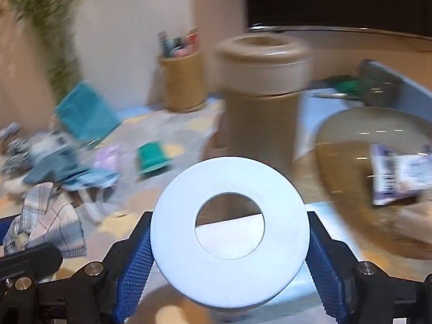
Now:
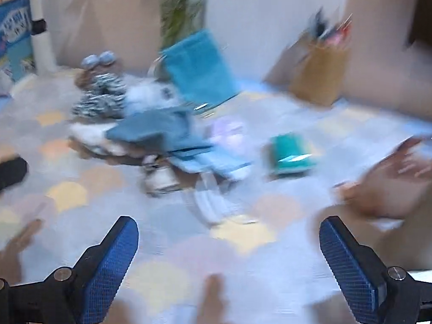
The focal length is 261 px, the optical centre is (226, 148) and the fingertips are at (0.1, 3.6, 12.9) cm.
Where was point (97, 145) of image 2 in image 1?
[22, 192]
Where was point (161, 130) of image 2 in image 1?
[51, 168]
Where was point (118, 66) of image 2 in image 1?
[23, 132]
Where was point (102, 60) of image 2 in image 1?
[10, 130]
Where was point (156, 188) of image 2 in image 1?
[59, 210]
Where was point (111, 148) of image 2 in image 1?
[30, 190]
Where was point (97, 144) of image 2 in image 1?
[22, 191]
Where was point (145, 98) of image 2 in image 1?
[46, 149]
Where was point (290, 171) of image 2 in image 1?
[152, 169]
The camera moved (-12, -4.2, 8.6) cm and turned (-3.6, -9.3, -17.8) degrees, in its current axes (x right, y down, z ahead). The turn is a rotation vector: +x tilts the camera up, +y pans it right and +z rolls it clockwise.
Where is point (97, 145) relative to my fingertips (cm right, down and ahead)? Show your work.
In image 1: (22, 192)
Lens distortion: too large to triangulate
Depth ~ 27.3 cm
Right of the camera ~ -14.9 cm
Down from the camera ~ -0.4 cm
From the fingertips = (right, down, depth) - fingertips = (-14.9, -0.4, 27.3) - (0.1, 3.6, 12.9) = (-15.0, -4.0, 14.4) cm
Is that point where the fingertips would close? no
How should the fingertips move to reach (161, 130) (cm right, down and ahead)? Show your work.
In image 1: (51, 168)
Lens distortion: too large to triangulate
Depth ~ 25.0 cm
Right of the camera ~ -6.4 cm
Down from the camera ~ -1.8 cm
From the fingertips = (right, down, depth) - fingertips = (-6.4, -1.8, 25.0) - (0.1, 3.6, 12.9) = (-6.5, -5.4, 12.1) cm
Is that point where the fingertips would close? no
